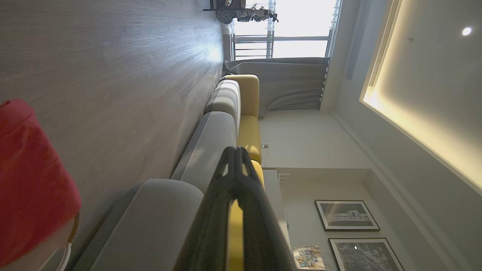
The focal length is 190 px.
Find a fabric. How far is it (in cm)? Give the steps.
Position in the image: (292, 77)
Endpoints: (276, 58), (279, 109)
Size in pixels = √((279 − 276)² + (109 − 58)²) = 51 px
Physical size ≈ 101.7 cm
Distance = focal length × physical size ÷ size in pixels = 190 × 101.7 ÷ 51 = 378.9 cm
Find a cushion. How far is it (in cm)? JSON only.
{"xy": [248, 136], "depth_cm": 242.7}
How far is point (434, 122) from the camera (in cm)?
202.7
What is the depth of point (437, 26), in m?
2.022
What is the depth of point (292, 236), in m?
1.884
